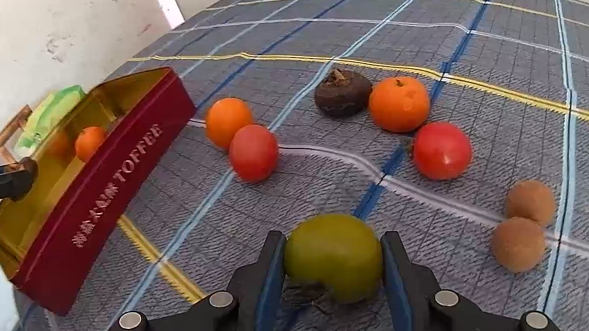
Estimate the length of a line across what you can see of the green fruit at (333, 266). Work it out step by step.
Physical size ≈ 3.3 cm
Endpoints: (332, 299), (335, 213)
Size in the image = √((335 − 332)² + (299 − 213)²) = 86 px
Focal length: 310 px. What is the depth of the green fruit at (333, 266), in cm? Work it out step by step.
Distance = focal length × physical size ÷ size in the image = 310 × 3.3 ÷ 86 = 11.9 cm
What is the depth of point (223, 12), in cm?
56.5
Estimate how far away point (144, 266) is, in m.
0.162
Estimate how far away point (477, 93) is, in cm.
20.7
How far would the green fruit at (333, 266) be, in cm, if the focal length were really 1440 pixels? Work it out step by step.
Distance = focal length × physical size ÷ size in the image = 1440 × 3.3 ÷ 86 = 55.3 cm
